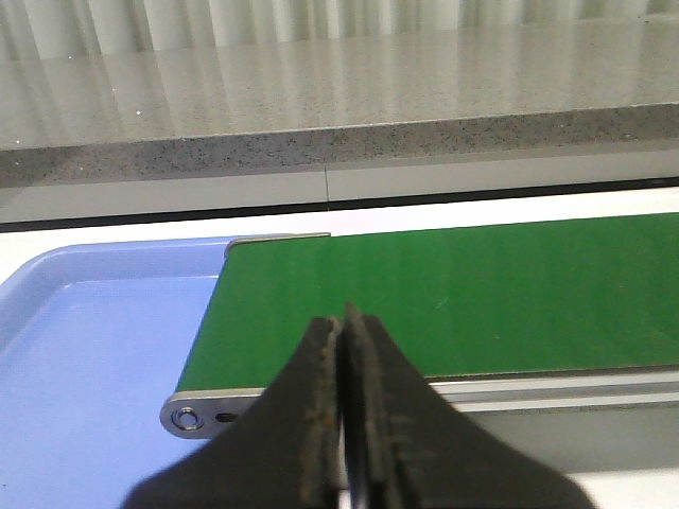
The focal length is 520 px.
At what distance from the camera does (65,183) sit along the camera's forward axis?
57.0 centimetres

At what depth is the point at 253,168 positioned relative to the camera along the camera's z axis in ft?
1.828

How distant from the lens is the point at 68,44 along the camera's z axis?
101.7 cm

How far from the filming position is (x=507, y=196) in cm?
57.7

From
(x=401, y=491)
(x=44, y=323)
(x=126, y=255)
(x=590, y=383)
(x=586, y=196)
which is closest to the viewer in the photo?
(x=401, y=491)

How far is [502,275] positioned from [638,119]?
1.011ft

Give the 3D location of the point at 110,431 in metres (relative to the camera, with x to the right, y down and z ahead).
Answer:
(-0.143, 0.125, 0.327)

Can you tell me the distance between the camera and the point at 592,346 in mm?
265

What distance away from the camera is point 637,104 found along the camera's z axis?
518mm

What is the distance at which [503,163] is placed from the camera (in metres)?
0.562

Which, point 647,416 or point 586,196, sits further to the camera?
point 586,196

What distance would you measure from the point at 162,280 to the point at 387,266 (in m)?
0.228

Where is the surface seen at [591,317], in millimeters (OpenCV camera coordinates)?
(136, 47, 284)

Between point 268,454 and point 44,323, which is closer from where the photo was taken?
point 268,454

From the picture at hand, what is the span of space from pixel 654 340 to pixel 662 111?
1.130ft

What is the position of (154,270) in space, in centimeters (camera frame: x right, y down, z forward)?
(-16.9, 3.6, 47.5)

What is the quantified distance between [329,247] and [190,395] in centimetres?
15.1

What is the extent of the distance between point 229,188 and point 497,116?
293mm

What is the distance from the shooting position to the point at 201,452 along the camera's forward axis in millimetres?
68

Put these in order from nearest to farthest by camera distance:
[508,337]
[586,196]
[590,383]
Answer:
[590,383] → [508,337] → [586,196]

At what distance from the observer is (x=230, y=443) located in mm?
69

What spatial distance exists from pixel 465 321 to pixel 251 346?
119 millimetres

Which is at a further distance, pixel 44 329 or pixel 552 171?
pixel 552 171
